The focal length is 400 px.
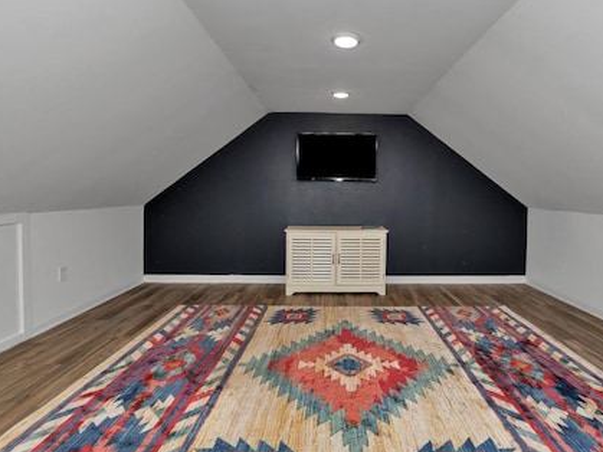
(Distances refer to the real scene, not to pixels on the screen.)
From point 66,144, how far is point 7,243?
0.92 m

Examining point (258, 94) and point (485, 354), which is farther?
point (258, 94)

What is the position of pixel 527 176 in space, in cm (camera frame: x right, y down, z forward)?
(228, -50, 385)

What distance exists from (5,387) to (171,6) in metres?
2.26

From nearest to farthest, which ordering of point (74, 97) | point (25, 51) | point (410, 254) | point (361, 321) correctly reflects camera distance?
point (25, 51)
point (74, 97)
point (361, 321)
point (410, 254)

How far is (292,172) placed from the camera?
4842 mm

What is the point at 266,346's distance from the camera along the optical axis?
9.55 ft

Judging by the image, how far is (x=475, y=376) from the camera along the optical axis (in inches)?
91.9

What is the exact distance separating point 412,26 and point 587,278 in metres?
2.92

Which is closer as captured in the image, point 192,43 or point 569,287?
point 192,43

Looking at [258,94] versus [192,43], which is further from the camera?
[258,94]

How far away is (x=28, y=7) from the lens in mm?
1628

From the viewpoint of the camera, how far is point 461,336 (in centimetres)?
300

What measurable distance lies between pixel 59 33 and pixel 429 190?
3.94m

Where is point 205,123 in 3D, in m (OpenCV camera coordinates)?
(-0.89, -0.97, 3.86)

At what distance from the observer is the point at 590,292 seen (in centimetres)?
351

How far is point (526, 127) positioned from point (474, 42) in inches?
36.5

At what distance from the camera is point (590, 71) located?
2.01 meters

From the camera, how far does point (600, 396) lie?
205 cm

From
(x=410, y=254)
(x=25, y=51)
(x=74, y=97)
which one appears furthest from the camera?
(x=410, y=254)

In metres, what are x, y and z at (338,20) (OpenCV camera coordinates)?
(0.22, -1.19, 2.28)

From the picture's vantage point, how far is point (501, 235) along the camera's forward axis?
474 centimetres

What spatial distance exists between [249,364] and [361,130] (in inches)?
124
